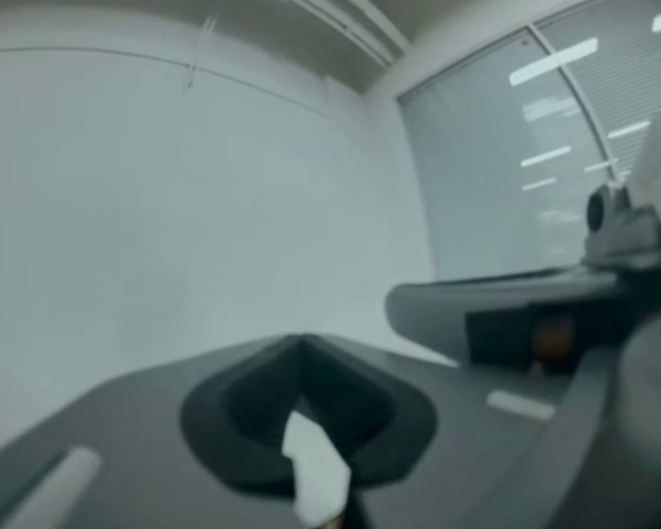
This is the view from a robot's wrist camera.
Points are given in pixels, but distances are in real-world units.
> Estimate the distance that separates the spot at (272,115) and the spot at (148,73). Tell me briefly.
63.6 centimetres
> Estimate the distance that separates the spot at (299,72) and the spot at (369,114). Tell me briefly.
66.4 centimetres
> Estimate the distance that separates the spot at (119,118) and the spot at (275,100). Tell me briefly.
77.6 centimetres
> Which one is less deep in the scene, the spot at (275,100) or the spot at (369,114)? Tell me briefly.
I'd say the spot at (275,100).
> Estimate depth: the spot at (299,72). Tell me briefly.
I'd say 109.0 centimetres.
